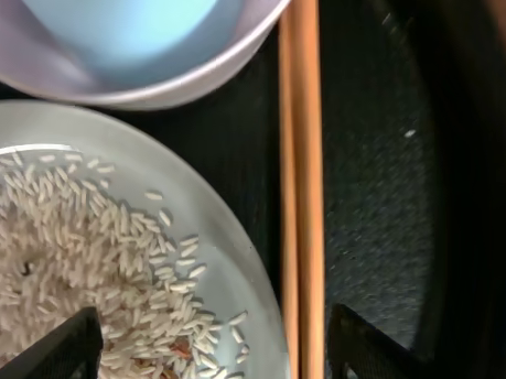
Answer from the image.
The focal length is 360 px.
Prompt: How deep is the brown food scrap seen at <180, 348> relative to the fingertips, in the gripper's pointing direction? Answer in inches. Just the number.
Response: 0.8

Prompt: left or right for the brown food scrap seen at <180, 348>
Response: left

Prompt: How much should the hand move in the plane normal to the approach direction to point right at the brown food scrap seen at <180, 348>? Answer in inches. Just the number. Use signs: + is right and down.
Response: (-0.5, 1.3)

